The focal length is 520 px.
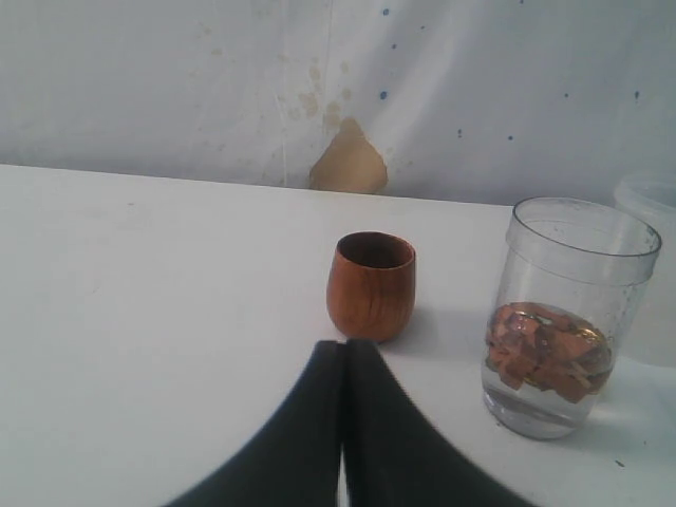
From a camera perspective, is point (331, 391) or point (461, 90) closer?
point (331, 391)

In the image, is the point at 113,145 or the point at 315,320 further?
the point at 113,145

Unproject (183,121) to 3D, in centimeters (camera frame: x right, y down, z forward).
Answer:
(-21.9, -15.5, 74.5)

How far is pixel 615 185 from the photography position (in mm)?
762

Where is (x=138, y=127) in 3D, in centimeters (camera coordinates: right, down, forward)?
(-28.4, -14.8, 75.1)

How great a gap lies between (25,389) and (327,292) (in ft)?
0.74

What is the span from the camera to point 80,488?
0.29 meters

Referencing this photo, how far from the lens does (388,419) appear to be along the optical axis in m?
0.08

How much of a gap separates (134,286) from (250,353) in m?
0.15

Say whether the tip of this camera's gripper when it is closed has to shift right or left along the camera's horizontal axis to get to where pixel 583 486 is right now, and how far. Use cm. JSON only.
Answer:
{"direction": "right", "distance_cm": 15.1}

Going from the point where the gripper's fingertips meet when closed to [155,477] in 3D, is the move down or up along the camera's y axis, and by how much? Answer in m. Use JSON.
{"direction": "down", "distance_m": 0.111}

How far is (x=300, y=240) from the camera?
0.60 meters

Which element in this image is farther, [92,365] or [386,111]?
[386,111]

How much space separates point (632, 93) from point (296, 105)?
1.484ft

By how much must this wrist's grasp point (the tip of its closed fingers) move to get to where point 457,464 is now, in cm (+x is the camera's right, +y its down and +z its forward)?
(1.4, -0.1, -5.0)

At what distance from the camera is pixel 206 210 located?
2.153 feet

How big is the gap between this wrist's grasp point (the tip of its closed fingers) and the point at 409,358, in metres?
0.32

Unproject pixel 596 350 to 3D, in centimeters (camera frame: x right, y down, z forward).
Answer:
(15.1, 7.0, 30.6)

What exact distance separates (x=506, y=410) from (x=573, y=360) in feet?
0.21

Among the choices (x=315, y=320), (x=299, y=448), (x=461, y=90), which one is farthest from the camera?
(x=461, y=90)

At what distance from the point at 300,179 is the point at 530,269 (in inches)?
20.15

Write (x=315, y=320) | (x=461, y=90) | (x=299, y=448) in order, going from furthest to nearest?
(x=461, y=90) → (x=315, y=320) → (x=299, y=448)

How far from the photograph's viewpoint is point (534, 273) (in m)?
0.30

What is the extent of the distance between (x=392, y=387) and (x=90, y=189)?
68.2 cm

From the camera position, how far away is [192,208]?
659 mm

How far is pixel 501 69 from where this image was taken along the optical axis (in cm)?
69.5

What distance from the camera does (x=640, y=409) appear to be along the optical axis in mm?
393
